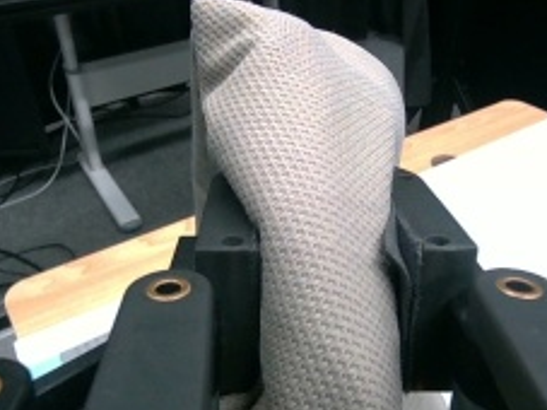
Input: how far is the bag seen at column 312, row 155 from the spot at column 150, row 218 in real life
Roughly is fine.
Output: ~164 cm
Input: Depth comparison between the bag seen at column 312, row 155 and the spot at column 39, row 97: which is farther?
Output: The spot at column 39, row 97
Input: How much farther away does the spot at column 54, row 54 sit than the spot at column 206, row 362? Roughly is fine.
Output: ~173 cm
